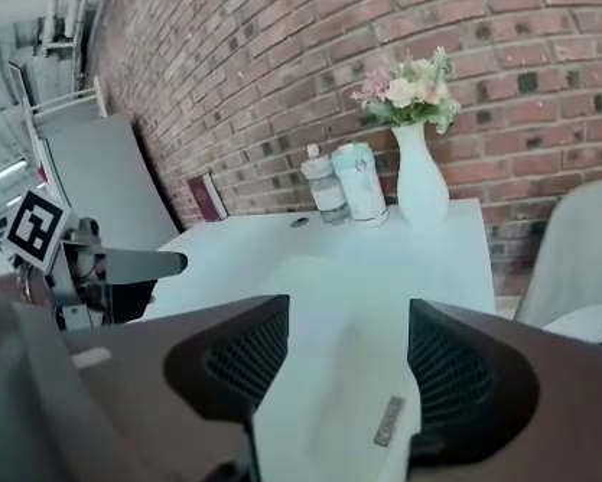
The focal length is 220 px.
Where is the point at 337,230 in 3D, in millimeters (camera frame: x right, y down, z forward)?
(86, -25, 523)

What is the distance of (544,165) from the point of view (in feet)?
0.857

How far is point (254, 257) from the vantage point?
0.583m

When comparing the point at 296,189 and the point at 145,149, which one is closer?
the point at 296,189

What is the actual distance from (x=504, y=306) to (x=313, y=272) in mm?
619

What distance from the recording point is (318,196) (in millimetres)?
511

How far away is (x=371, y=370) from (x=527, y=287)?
0.298 m

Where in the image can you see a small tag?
[387,419]

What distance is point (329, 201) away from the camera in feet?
1.648

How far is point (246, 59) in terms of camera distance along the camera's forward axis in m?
0.509

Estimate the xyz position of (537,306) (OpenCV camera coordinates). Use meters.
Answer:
(0.346, 0.126, 0.218)

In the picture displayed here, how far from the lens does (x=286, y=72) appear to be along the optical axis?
47.1 centimetres

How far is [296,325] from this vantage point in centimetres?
33.8

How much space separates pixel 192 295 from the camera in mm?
544

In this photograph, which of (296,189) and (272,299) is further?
(296,189)

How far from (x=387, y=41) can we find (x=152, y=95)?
1170mm

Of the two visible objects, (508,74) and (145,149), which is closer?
(508,74)

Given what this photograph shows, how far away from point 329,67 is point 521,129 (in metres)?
0.456
